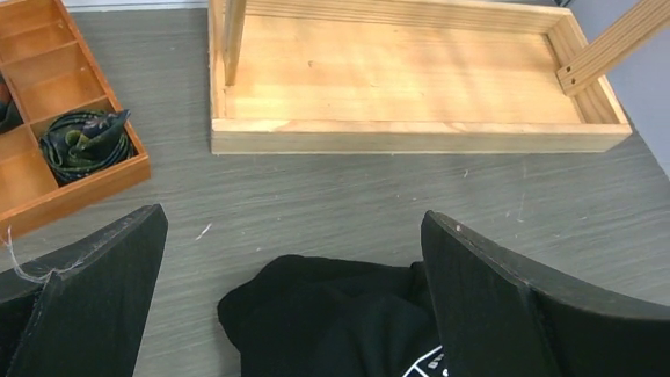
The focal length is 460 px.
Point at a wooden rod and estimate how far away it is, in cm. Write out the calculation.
Position in the image: (648, 16)
Edge pixels: (610, 27), (631, 52)
Apparent span = √((631 - 610)² + (52 - 27)²) = 33 px
Real span ≈ 4.4 cm
Distance from the camera = focal length × real span / apparent span = 460 × 4.4 / 33 = 61.3 cm
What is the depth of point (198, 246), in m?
0.480
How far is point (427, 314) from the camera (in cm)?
29.7
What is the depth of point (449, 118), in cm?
62.4
